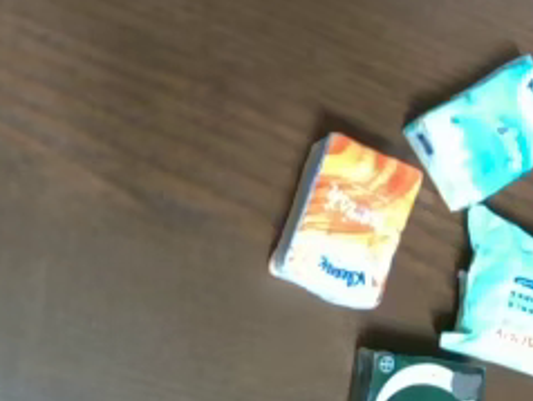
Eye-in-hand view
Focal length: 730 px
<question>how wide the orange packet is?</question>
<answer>about 5.5 cm</answer>
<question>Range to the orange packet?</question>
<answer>about 35.1 cm</answer>
